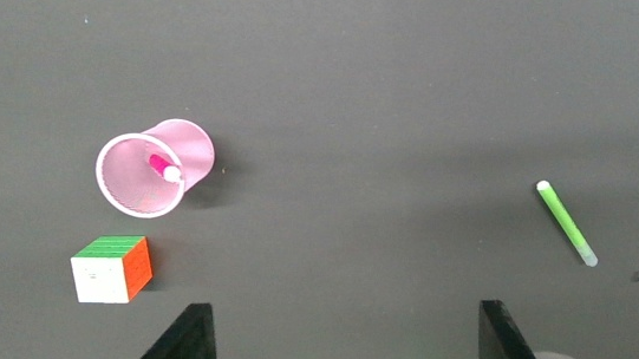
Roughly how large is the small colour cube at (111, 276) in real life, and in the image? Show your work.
Real span ≈ 8.2 cm
Opposite edges: (111, 236), (111, 302)
Span in pixels = 302 - 236 = 66 px
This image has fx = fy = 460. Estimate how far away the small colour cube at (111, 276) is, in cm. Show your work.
Depth = focal length · real span / span in pixels = 460 · 8.2 / 66 = 57.2 cm
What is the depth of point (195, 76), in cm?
52.6
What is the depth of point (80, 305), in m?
0.61
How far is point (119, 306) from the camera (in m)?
0.61
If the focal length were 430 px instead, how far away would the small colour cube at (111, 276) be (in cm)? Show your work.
Depth = focal length · real span / span in pixels = 430 · 8.2 / 66 = 53.4 cm
